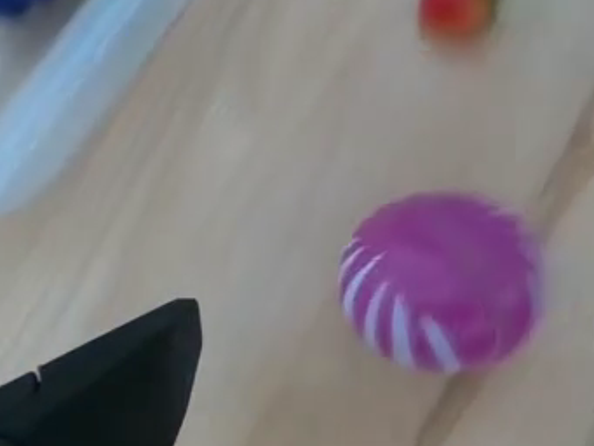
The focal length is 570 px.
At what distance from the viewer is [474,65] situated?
0.628 ft

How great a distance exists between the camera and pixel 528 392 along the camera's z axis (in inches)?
6.67

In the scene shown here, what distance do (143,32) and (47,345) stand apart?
0.369 ft

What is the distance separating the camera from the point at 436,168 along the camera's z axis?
7.34 inches

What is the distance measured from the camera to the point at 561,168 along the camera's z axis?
0.181m

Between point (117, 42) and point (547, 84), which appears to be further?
point (117, 42)

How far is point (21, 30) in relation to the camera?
214 millimetres

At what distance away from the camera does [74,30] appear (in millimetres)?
150

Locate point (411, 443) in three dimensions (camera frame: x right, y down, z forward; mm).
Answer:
(36, 68, 171)

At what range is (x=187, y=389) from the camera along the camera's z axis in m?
0.103

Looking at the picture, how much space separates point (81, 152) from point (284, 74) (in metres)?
0.075

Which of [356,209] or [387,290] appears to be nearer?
[387,290]

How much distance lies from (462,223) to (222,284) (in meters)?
0.083

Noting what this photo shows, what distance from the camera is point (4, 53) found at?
0.213 m

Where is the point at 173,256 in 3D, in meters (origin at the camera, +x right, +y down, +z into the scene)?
(-0.040, 0.011, 0.191)

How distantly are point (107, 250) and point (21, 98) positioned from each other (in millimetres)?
61

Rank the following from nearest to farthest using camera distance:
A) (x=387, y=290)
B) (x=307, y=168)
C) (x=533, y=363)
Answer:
(x=387, y=290)
(x=533, y=363)
(x=307, y=168)

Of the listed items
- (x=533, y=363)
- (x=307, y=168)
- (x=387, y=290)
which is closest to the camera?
(x=387, y=290)

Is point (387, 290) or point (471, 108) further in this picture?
point (471, 108)

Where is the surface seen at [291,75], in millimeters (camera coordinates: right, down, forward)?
(-1, -51, 199)

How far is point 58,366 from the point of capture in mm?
79

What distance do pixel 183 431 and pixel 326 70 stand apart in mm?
128

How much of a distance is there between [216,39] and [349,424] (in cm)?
13.9
